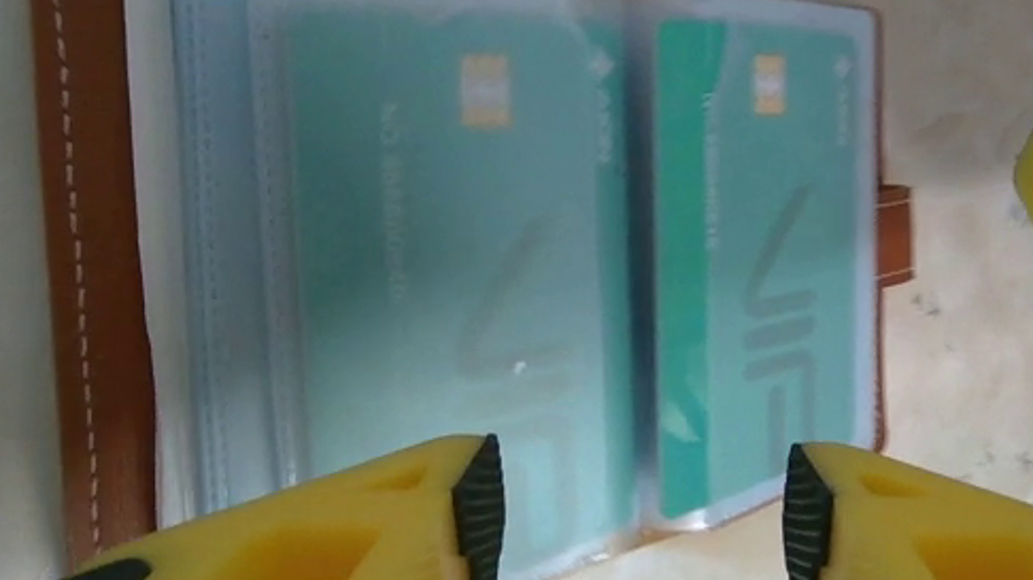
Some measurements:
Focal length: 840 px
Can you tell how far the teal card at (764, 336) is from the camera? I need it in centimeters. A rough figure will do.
I'd say 16 cm.

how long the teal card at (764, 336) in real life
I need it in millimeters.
Probably 89 mm.

